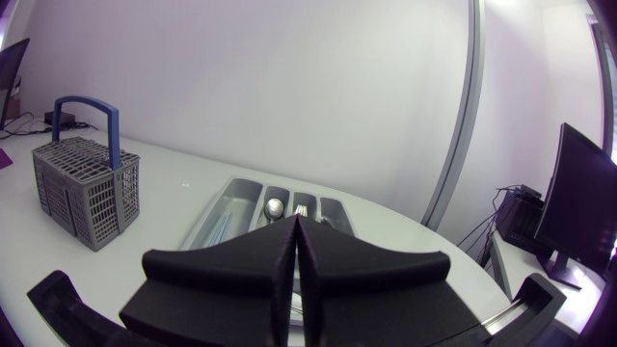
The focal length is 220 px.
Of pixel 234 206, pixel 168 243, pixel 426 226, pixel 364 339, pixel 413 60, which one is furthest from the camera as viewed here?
pixel 413 60

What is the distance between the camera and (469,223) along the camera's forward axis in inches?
37.42

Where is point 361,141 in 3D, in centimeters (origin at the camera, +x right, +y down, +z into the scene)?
(23.2, -8.0, 80.5)

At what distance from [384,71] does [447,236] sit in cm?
93.1

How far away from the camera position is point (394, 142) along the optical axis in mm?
812

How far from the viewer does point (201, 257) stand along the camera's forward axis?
4.5 cm

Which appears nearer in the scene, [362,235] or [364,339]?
[364,339]

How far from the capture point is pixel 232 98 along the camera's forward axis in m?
0.741

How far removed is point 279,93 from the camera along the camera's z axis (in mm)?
745

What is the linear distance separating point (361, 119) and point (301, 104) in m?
0.228

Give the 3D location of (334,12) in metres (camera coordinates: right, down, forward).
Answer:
(0.128, -0.560, 0.670)

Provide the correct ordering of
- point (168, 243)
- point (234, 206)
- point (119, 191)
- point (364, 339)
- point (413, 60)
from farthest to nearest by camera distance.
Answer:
point (413, 60)
point (234, 206)
point (168, 243)
point (119, 191)
point (364, 339)

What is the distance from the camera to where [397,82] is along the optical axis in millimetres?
750

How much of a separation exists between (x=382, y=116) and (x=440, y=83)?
33.0 cm

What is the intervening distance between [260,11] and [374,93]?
1.732 ft

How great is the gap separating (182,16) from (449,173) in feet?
3.751

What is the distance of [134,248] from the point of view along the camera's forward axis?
254 mm

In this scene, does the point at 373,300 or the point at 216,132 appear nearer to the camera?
the point at 373,300

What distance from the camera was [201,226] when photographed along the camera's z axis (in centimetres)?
31.4

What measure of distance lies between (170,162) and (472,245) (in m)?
1.512

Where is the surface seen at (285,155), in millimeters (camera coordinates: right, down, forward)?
(-50, -25, 805)

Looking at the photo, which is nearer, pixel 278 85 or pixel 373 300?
pixel 373 300

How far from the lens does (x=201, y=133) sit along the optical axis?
766 millimetres
